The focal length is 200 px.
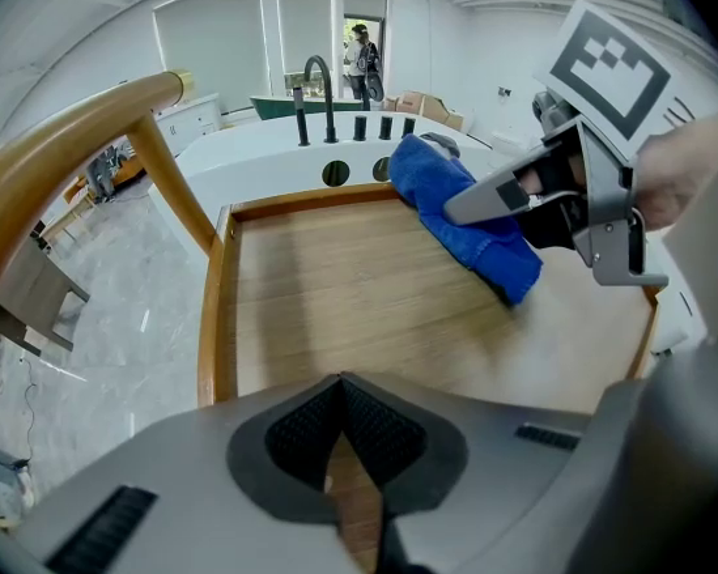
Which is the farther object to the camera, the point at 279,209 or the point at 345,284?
the point at 279,209

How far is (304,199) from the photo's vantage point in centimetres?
16.4

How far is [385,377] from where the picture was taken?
0.379 ft

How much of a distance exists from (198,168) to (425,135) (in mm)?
882

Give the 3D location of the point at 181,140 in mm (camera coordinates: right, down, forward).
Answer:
(-2403, -2019, 1678)

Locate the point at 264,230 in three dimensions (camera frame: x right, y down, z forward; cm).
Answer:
(-8.2, -4.9, 15.7)

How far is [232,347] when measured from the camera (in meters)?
0.108

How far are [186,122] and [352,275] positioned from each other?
134.13 inches

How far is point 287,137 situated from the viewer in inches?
24.30

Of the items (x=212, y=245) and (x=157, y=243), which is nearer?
(x=212, y=245)

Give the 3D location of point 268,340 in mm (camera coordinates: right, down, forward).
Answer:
(-56, 34, 114)

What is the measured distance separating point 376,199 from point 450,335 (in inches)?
5.50

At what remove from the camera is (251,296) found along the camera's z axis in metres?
0.127

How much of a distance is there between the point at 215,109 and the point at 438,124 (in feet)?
9.643

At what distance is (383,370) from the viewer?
0.113 meters

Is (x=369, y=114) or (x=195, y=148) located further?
(x=369, y=114)

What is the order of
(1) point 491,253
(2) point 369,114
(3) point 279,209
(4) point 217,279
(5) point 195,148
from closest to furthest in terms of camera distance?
1. (4) point 217,279
2. (1) point 491,253
3. (3) point 279,209
4. (5) point 195,148
5. (2) point 369,114

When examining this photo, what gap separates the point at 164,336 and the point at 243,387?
41.67 inches

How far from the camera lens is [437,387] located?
110 millimetres

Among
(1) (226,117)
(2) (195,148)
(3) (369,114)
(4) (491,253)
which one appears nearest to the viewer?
(4) (491,253)

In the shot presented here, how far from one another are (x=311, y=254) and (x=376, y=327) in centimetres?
7.4

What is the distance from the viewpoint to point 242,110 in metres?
2.097

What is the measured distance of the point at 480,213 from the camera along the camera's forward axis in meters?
0.134
